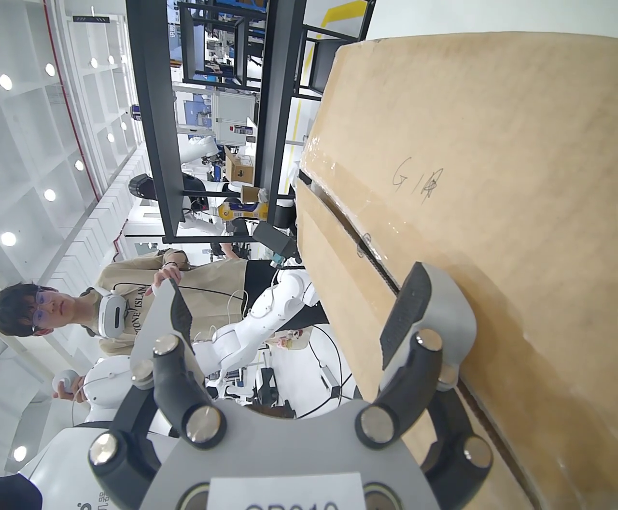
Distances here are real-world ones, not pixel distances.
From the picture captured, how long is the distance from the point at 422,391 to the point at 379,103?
0.163 meters

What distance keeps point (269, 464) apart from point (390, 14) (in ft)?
1.846

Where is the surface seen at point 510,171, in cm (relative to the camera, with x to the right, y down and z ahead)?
(7.6, -3.1, 8.0)

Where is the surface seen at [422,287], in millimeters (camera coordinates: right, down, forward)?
(45, 13, 88)

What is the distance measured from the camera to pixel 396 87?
134 millimetres

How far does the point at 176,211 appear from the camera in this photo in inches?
31.83

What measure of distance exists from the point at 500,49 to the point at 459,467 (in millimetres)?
142

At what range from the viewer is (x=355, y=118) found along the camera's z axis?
6.90 inches

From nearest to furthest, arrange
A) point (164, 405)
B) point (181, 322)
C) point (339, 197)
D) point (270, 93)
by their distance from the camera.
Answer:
point (164, 405) < point (181, 322) < point (339, 197) < point (270, 93)

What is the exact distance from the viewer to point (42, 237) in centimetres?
364.4

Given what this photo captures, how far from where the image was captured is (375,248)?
15.3cm

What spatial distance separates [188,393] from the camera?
2.57 inches

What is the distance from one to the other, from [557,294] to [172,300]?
0.136 m

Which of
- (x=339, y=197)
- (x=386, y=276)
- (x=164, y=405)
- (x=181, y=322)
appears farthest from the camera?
(x=339, y=197)

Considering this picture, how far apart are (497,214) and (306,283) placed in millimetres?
422

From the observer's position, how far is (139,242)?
16.119 feet

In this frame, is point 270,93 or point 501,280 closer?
point 501,280

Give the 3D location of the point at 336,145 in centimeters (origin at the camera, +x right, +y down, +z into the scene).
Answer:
(3.0, -9.6, 20.3)

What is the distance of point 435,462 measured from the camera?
0.210ft

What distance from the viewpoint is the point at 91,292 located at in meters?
0.892

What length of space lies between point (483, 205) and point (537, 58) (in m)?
0.053

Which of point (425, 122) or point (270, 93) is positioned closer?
point (425, 122)

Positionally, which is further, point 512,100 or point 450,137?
point 450,137
